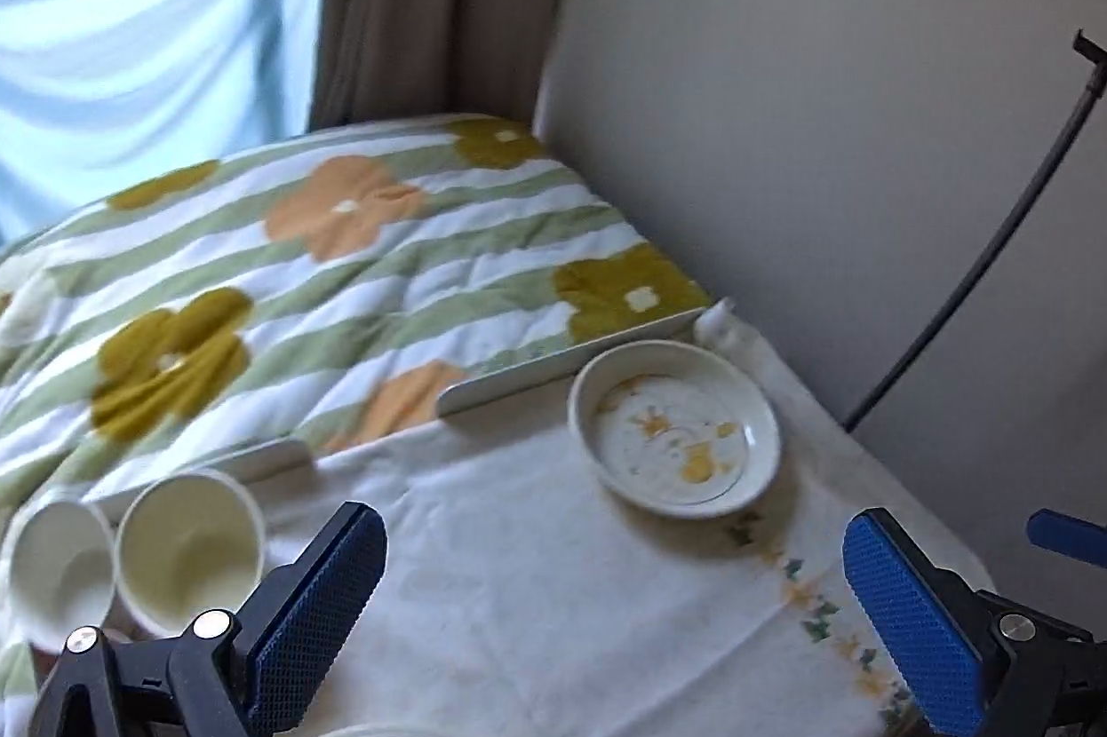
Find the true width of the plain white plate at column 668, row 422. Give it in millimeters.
approximately 183 mm

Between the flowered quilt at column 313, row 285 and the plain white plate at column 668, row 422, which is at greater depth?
the flowered quilt

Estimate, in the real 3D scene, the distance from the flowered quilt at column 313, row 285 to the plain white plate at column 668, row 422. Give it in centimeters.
approximately 58.1 cm

